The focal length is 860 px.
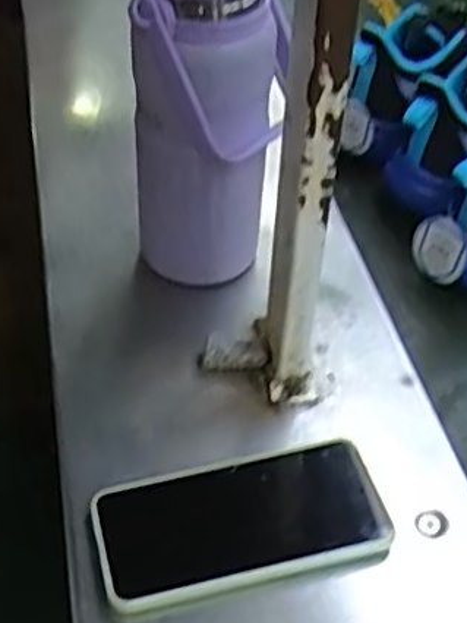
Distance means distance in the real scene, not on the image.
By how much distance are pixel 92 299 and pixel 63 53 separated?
76.8 centimetres

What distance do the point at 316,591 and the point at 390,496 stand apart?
7.6 centimetres

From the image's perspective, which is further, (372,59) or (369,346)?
(372,59)

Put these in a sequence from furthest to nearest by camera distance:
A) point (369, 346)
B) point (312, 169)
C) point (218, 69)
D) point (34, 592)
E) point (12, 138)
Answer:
point (34, 592), point (12, 138), point (369, 346), point (218, 69), point (312, 169)

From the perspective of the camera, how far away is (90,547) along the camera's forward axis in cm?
47.5

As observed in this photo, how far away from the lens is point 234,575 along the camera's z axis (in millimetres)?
460

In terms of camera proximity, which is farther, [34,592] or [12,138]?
[34,592]

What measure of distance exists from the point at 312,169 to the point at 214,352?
0.167 meters

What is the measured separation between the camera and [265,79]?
54.1cm

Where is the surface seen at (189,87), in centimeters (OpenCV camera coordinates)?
(-2.6, -13.2, 51.7)

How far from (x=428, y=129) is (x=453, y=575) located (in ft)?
1.209

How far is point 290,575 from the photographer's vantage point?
46.8 cm

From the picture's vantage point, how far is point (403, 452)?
537 mm

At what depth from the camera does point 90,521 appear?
489 mm

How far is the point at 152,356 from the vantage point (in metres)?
0.599

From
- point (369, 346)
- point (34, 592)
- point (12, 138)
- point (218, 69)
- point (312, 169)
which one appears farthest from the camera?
point (34, 592)

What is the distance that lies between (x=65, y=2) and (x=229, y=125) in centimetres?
83.2

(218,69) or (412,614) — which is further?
(218,69)

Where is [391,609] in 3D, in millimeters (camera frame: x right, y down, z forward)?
(85, 160, 458)

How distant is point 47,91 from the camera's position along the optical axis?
1.263 m

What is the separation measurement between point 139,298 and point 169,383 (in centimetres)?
9.2

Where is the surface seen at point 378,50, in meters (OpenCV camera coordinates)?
(0.123, -0.220, 0.748)

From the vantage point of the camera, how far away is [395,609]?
18.03 inches
